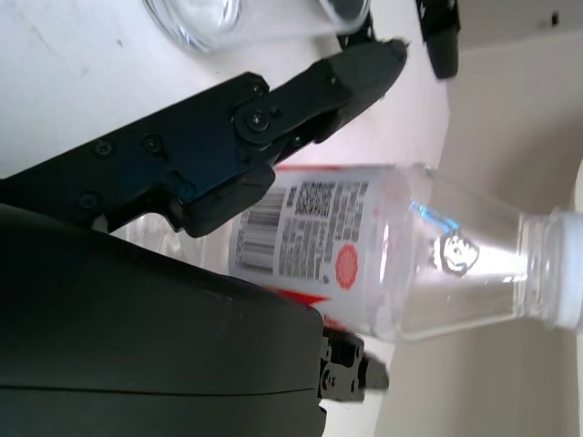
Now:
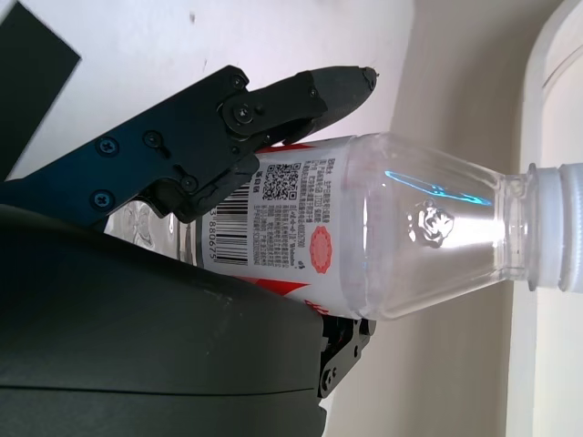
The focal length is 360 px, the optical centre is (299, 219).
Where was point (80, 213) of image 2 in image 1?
on the gripper
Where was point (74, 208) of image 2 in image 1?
on the gripper
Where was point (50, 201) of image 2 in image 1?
on the gripper
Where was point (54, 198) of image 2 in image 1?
on the gripper
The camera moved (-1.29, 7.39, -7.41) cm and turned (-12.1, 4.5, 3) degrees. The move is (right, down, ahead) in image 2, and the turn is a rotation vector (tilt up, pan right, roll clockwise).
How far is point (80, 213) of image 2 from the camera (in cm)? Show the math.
In image 1: it moves with the camera, so can't triangulate
Depth by eye ≈ 6.6 cm
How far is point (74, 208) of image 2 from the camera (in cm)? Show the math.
In image 1: it moves with the camera, so can't triangulate
Depth by eye ≈ 6.6 cm
